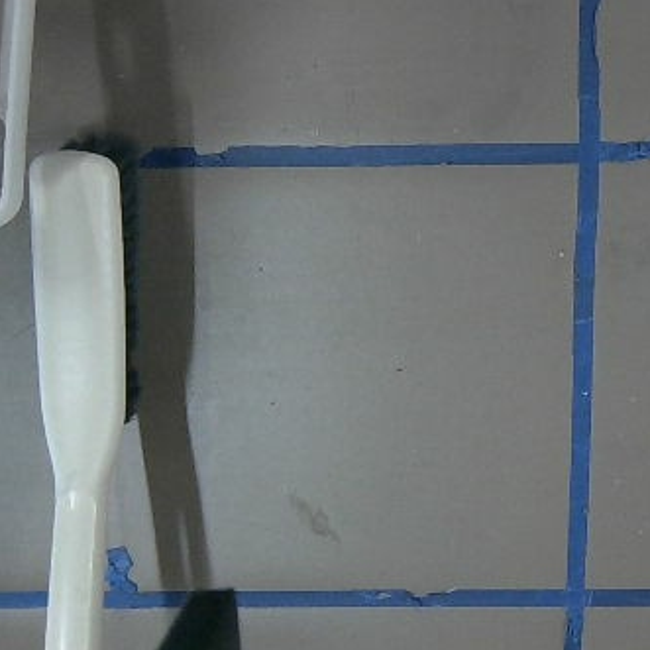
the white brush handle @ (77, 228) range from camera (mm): 397
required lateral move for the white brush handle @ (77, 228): left
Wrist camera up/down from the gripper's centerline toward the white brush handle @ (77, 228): up
